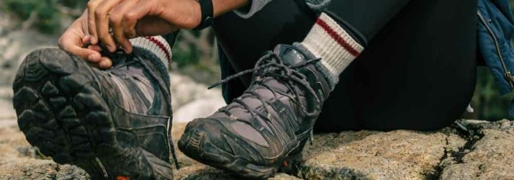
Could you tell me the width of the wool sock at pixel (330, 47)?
It measures about 0.3 feet.
